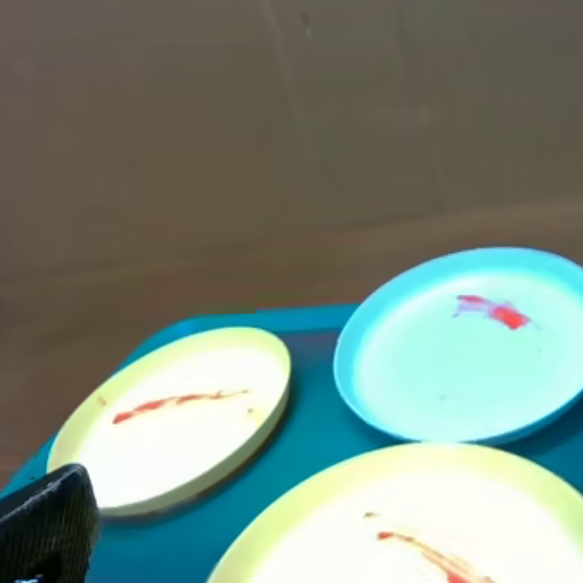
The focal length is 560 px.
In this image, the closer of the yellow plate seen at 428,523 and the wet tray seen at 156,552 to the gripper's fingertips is the yellow plate.
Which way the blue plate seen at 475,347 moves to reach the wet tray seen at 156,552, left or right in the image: left.
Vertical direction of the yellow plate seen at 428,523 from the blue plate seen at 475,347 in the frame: down
